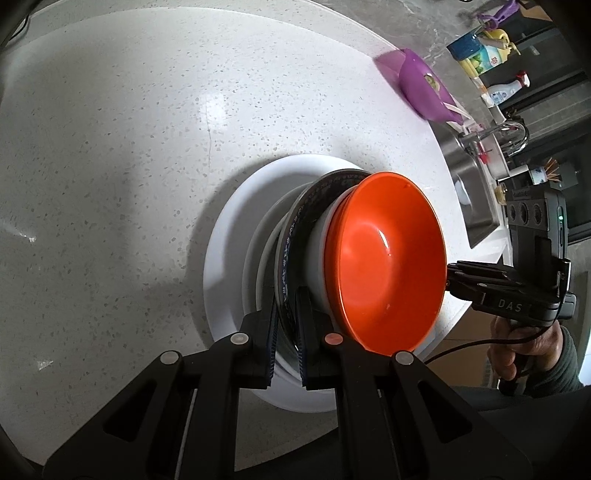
Estimate depth: pixel x=432, y=232. 157 mm
I need to know if pixel x=315, y=220 is closer than 60 mm to the camera. no
How far into the scene is pixel x=246, y=276, counting from the camera? 142 mm
Tell me the distance between the camera and pixel x=373, y=432. 37 mm
